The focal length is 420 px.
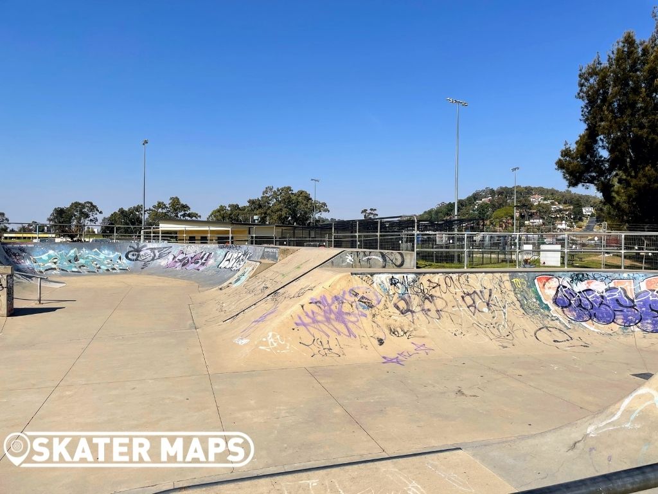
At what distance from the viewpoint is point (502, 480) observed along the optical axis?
339cm

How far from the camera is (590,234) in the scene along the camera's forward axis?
13.3 meters

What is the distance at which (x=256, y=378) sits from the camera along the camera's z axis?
643 centimetres

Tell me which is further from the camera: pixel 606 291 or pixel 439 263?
pixel 439 263

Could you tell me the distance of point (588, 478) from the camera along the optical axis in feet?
4.61

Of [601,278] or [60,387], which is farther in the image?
[601,278]

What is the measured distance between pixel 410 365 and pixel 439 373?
0.58m

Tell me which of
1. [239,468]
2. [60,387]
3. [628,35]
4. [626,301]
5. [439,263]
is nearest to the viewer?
[239,468]

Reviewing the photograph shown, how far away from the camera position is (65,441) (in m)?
4.30

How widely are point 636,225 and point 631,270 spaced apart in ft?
47.1

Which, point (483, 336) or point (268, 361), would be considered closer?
point (268, 361)

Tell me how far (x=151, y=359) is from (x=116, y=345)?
1518 mm

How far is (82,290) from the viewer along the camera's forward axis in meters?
17.2

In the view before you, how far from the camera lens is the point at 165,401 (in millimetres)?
5441

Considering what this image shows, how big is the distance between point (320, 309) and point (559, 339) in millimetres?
5079

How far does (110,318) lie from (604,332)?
12.2 m

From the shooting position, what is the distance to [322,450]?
13.5 ft

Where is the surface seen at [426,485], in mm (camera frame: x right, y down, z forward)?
(763, 1859, 3291)

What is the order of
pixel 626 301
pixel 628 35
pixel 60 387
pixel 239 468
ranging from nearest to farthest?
pixel 239 468 → pixel 60 387 → pixel 626 301 → pixel 628 35

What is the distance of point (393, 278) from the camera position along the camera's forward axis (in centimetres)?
909

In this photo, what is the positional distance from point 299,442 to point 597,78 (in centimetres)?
2938

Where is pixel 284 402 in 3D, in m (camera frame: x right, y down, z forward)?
(-0.58, 2.00, 5.45)

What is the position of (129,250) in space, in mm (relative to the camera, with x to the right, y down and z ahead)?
(-12521, 222, 26516)
